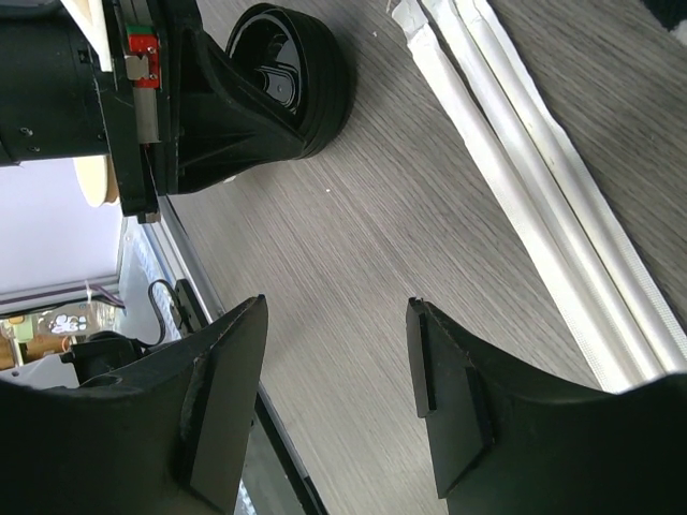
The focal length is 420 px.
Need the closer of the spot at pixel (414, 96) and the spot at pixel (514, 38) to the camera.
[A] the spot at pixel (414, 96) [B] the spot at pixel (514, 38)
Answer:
B
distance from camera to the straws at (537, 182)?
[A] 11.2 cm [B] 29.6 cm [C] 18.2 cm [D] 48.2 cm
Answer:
C
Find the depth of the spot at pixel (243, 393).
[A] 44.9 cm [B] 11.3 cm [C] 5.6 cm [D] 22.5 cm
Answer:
B
